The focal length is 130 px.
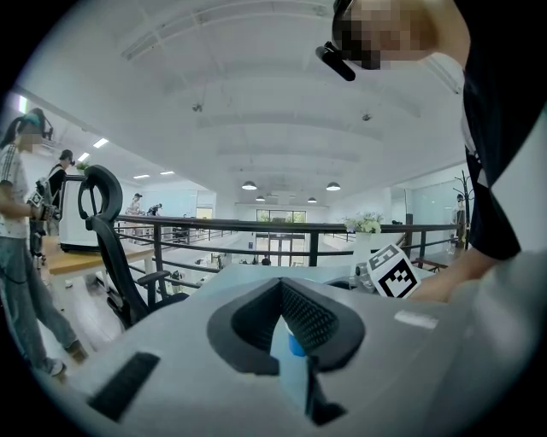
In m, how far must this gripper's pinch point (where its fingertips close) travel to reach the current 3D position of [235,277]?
0.567

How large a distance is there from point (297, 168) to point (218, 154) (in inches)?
129.48

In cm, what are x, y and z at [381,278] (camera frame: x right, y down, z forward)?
(15.1, 8.9, 14.6)

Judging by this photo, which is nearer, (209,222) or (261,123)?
(209,222)

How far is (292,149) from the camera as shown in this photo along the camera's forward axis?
4300mm

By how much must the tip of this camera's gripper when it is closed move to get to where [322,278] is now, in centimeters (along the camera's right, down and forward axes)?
(22.1, 25.6, 48.3)

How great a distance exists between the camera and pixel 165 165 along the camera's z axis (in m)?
2.356

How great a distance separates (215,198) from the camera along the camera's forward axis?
17.290ft

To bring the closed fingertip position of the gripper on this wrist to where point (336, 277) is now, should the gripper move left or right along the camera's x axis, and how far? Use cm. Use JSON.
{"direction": "right", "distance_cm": 29.5}

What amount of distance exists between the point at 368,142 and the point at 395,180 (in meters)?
1.504

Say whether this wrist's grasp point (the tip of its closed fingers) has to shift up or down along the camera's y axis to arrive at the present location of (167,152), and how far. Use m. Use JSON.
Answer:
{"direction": "up", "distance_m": 1.564}

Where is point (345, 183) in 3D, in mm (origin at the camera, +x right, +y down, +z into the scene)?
(3306, -1643, 5693)

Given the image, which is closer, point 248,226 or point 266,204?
point 248,226

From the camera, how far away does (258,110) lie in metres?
2.659

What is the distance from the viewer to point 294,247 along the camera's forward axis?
7505 millimetres

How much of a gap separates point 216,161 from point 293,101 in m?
3.475

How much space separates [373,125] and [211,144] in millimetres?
5069

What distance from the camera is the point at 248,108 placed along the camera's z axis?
257.7 cm

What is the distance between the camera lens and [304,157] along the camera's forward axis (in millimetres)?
4560

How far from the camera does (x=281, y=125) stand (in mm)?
3148

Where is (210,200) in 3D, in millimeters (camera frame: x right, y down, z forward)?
(-2989, -769, 5441)

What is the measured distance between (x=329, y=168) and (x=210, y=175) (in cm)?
482.9

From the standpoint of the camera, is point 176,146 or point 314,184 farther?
point 314,184

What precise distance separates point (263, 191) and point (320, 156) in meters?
3.317

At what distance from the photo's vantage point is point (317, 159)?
460.6cm

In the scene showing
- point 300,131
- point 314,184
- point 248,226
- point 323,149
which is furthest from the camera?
point 314,184

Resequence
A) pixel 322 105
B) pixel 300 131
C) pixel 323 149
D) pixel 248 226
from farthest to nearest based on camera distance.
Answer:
pixel 323 149
pixel 300 131
pixel 322 105
pixel 248 226
